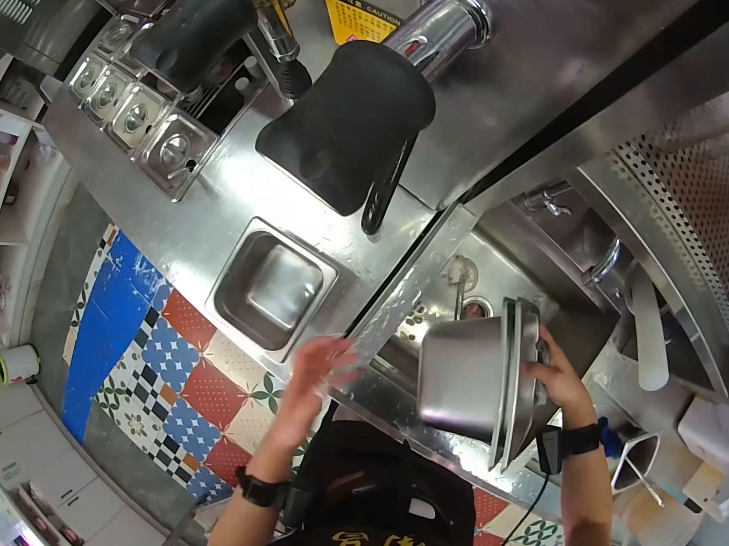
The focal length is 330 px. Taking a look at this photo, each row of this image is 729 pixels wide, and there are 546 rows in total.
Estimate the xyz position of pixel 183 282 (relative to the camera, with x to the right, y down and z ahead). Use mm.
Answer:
(-364, 19, 594)

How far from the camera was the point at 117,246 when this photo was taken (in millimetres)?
1506

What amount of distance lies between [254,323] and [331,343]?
23.6cm

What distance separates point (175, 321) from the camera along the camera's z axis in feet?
4.84

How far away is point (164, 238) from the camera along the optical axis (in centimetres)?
59.2

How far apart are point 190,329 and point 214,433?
0.59 metres

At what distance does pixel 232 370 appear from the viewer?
1465mm

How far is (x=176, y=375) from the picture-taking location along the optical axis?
1.50 m

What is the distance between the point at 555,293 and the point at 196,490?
7.199 feet

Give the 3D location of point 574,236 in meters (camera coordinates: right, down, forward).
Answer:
(0.423, -0.074, 0.565)

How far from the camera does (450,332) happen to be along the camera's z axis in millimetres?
319

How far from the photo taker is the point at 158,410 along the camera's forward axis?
5.010 feet

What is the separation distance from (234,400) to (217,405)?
121 millimetres

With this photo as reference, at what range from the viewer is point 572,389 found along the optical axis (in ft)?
1.12

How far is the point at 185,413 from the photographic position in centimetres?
151.0

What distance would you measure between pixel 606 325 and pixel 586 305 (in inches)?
3.59

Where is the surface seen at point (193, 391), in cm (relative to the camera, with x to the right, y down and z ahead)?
(-89.6, 62.4, 149.3)

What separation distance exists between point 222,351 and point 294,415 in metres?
1.33

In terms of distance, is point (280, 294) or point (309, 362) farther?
point (280, 294)
